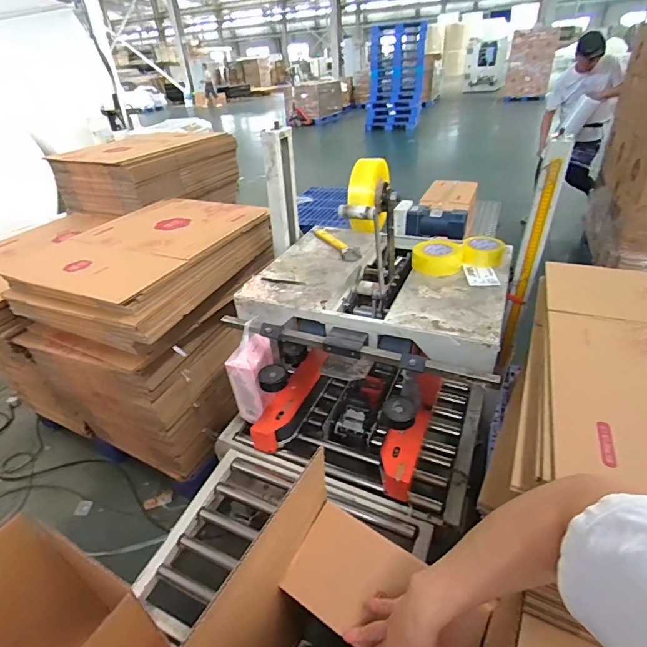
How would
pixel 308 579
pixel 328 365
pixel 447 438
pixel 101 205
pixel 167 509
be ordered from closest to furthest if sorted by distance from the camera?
pixel 308 579
pixel 328 365
pixel 447 438
pixel 167 509
pixel 101 205

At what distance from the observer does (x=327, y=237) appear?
4.332 feet

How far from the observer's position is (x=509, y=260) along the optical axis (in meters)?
1.111

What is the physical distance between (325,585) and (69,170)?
6.249ft

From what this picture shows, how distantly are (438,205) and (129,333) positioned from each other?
1530 mm

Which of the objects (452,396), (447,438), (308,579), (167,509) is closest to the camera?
(308,579)

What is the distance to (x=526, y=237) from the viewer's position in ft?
3.322

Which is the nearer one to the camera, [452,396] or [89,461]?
[452,396]

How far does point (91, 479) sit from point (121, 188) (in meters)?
1.188

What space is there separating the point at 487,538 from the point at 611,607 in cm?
12.1

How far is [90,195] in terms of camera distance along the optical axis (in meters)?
1.728

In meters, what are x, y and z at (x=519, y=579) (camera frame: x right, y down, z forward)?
(0.180, 0.235, 0.368)

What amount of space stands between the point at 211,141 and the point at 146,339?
3.708 feet

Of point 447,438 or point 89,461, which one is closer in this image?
point 447,438

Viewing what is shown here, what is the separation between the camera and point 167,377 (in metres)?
1.232

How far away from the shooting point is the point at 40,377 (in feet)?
4.893

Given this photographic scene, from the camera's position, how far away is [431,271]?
3.720 ft

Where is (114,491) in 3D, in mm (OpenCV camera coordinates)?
(-837, 674, 1609)

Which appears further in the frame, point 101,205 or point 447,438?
point 101,205

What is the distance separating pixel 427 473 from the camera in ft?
3.526

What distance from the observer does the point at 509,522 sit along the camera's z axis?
0.387m

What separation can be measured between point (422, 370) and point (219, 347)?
0.809 metres

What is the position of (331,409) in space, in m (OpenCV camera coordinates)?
(0.025, 0.272, 1.272)
